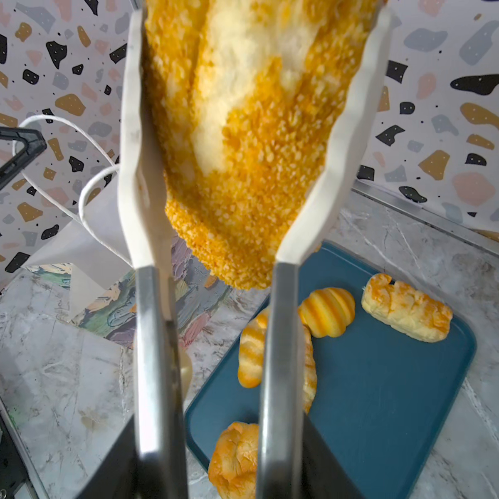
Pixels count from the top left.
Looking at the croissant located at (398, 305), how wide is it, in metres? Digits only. 0.061
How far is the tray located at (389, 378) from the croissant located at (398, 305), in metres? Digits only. 0.097
